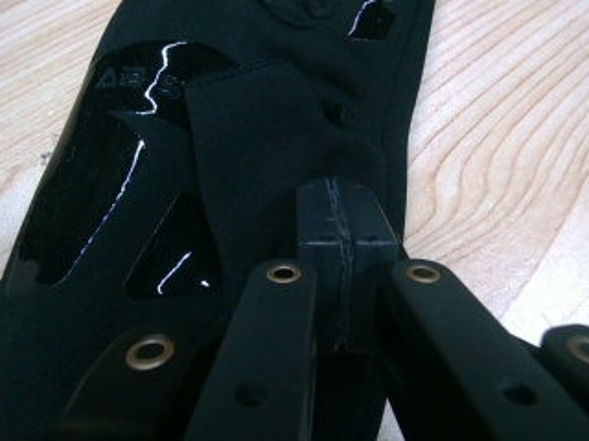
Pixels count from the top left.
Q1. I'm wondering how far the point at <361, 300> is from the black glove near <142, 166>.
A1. approx 0.060 m

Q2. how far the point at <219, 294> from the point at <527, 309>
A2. Around 0.084 m, point to point.

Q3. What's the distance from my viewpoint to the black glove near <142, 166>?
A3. It's about 0.096 m away.

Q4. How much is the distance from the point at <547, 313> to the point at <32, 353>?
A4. Around 0.129 m, point to point.

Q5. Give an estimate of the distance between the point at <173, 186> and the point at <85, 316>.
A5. Somewhere around 0.036 m.

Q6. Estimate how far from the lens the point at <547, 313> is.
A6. Somewhere near 0.109 m.

